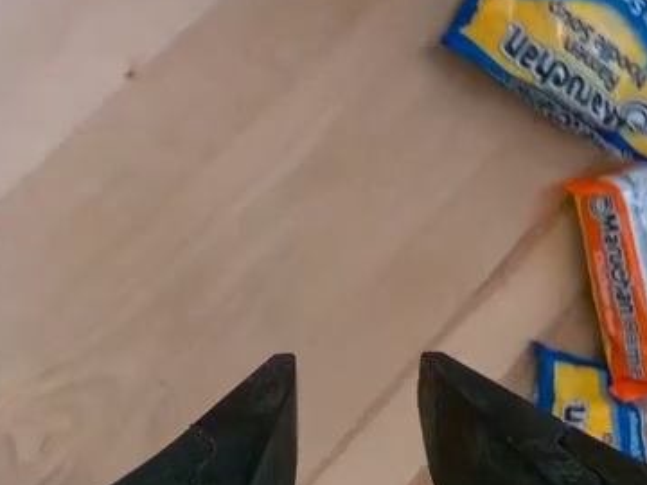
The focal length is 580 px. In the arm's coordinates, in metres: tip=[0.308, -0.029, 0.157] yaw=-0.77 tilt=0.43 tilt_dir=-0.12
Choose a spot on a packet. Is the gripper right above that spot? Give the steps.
Packet: pixel (584, 22)
Going straight down, the gripper lands at: (210, 287)
Gap right in the picture ≈ 0.168 m
Gap up in the picture ≈ 0.121 m
Picture right, in the arm's axes = (cos(yaw), sin(yaw)) = (cos(-0.77), sin(-0.77)) = (0.718, -0.696)
Picture up, in the arm's axes = (-sin(yaw), cos(yaw)) = (0.696, 0.718)
Move = gap right × picture right + gap up × picture up = 0.168 × (0.718, -0.696) + 0.121 × (0.696, 0.718) = (0.205, -0.030) m
Goal = tip + move = (0.308, -0.029) + (0.205, -0.030) = (0.513, -0.059) m
Distance to move = √(0.205² + (-0.030)²) = 0.207 m
Lined up (within 0.02 m)? 0.207 ≥ 0.02, so no
